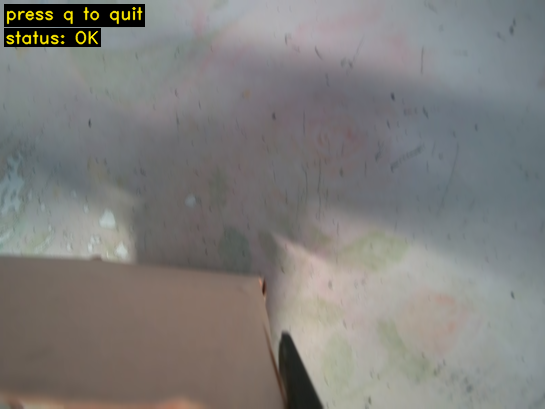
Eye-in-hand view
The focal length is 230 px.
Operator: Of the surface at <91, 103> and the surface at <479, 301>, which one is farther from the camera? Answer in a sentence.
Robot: Measured from the camera, the farther of the surface at <479, 301> and the surface at <91, 103> is the surface at <91, 103>.
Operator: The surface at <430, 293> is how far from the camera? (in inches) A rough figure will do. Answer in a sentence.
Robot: The surface at <430, 293> has a depth from the camera of 7 inches.
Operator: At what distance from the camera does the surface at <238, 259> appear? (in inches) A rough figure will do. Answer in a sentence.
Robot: The distance from the camera to the surface at <238, 259> is 8 inches.
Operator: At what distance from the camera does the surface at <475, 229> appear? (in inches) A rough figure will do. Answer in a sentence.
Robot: Seen from the camera, the surface at <475, 229> lies at a depth of 7 inches.
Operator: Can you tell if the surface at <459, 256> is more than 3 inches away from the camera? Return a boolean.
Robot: True
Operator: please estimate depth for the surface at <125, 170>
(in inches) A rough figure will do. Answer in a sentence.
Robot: Seen from the camera, the surface at <125, 170> lies at a depth of 9 inches.
